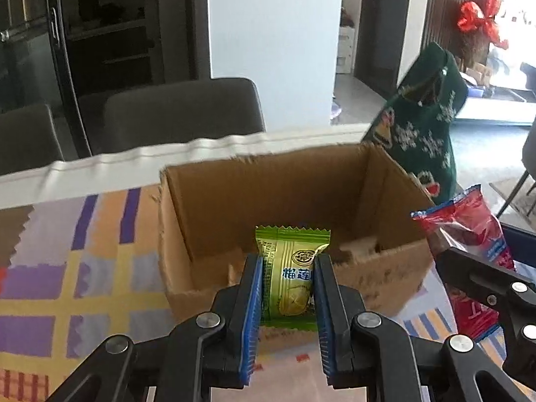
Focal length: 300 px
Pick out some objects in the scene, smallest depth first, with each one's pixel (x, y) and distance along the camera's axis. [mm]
1. brown cardboard box: [211, 211]; 325 mm
2. green Christmas gift bag: [413, 125]; 376 mm
3. gray chair: [182, 112]; 631 mm
4. brown cardboard box: [481, 74]; 2148 mm

